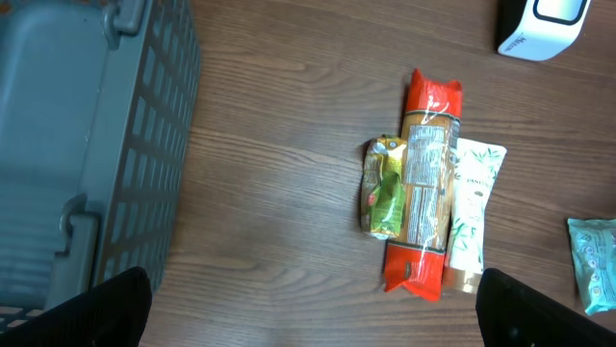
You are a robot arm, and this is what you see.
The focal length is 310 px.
Would you say the point at (377,288) sits under 0.23 meters away from the camera? Answer yes or no.
=> No
In terms of depth, which comes first from the camera: the basket near (96,144) or the point at (566,62)? Answer in a sentence.
=> The basket near (96,144) is closer to the camera.
So how far away from us is the point at (361,245) in this picture? Round it. Answer in a sentence.
=> That's 0.44 meters.
In this picture, how far from the camera is the point at (35,86)? Round it. Tell me briefly.
=> 0.39 meters.
